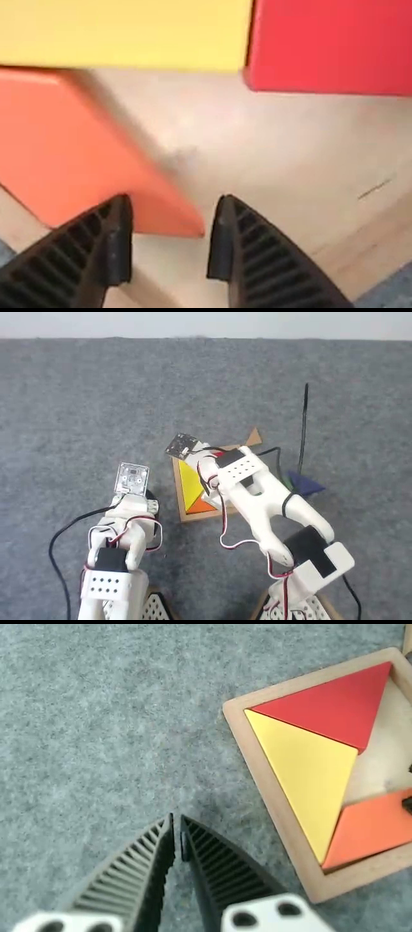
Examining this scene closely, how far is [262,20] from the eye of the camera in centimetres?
11.3

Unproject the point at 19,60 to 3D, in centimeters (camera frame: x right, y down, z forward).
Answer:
(-3.8, -1.9, 11.1)

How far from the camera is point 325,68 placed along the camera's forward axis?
0.387 ft

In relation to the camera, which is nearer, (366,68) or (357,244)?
(366,68)

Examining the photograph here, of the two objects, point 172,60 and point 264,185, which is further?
point 264,185

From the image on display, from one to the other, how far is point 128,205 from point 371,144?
5.7cm

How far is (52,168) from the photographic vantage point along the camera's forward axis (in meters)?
0.123

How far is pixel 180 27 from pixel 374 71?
0.041m

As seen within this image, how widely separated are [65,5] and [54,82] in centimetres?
1.6

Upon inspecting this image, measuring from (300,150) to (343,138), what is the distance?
0.010 meters

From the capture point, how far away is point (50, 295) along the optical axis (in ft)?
0.309

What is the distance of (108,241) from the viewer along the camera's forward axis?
0.112 meters

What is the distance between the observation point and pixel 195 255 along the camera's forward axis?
0.141 meters

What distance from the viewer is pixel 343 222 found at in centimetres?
14.2

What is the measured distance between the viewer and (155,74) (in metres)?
0.122

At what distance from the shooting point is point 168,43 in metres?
0.113

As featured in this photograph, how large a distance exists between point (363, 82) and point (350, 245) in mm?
43

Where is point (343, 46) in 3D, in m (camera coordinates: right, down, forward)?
(0.028, -0.022, 0.117)

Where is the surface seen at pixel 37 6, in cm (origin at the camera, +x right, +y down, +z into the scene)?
(-3.3, -2.9, 10.8)
